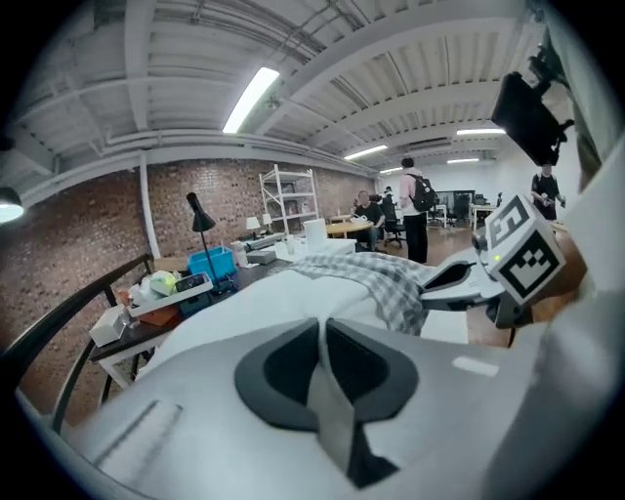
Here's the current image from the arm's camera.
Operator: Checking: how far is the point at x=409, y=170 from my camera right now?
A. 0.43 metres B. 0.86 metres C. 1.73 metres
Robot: C.
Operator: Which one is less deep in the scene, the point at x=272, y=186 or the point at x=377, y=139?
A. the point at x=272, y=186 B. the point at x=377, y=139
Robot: A.
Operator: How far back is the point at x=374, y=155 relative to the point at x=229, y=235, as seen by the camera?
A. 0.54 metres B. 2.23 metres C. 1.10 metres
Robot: B.
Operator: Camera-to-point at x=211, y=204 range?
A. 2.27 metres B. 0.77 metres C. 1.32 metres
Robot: A.
